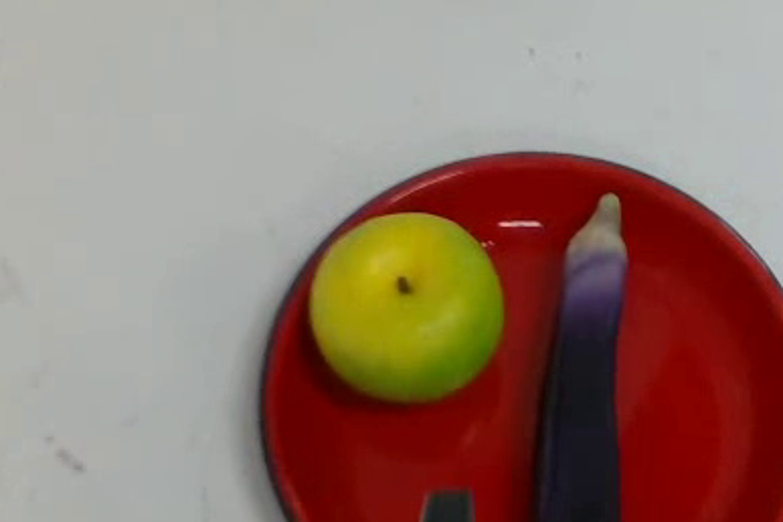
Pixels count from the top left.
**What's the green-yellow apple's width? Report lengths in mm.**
Approximately 82 mm

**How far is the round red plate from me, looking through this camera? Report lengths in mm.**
Approximately 560 mm

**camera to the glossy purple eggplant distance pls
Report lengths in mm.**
Approximately 508 mm

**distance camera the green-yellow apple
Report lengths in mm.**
Approximately 505 mm

